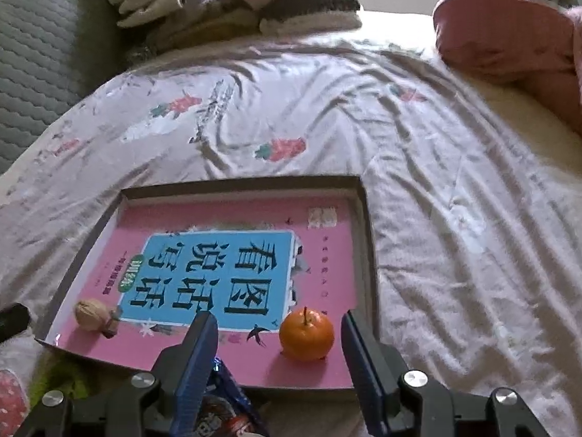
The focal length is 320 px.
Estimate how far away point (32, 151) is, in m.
0.605
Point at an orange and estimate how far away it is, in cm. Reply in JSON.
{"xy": [306, 331], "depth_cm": 20.8}
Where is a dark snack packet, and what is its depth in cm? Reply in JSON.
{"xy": [228, 414], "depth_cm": 16.1}
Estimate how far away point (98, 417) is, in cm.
6.2
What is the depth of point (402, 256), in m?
0.281
